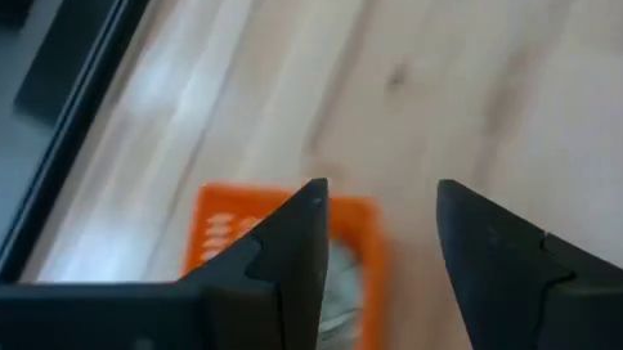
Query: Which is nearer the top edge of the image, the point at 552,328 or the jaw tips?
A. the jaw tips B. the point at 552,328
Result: A
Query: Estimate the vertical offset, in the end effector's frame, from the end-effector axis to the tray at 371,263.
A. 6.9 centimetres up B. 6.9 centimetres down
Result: B
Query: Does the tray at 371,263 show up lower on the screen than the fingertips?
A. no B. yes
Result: B
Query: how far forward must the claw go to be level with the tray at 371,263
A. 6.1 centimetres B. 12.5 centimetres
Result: A
